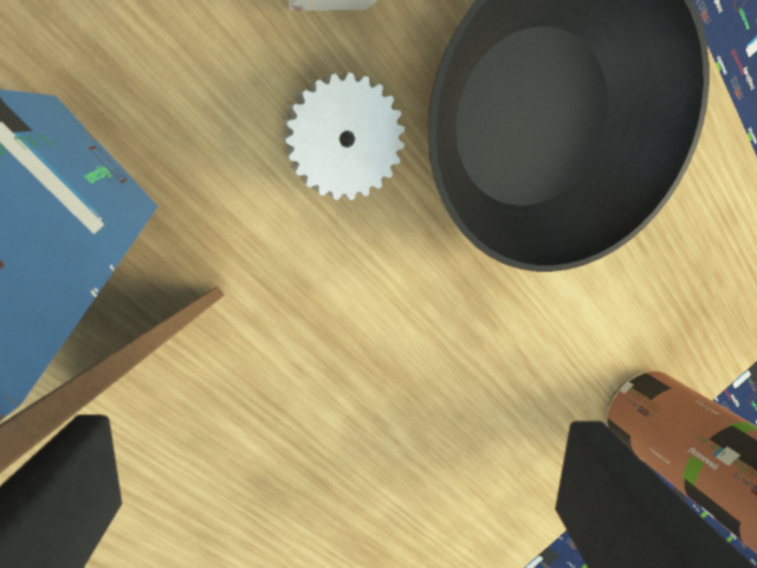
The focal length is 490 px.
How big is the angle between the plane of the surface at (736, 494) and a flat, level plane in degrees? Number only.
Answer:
90
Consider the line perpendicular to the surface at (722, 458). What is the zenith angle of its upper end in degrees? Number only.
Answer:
90
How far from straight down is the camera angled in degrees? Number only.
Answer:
26
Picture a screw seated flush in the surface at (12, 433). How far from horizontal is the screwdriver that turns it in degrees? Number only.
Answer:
0
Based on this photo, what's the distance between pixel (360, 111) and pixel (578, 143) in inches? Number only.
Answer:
4.8
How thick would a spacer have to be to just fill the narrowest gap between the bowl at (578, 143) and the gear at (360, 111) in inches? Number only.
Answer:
0.4
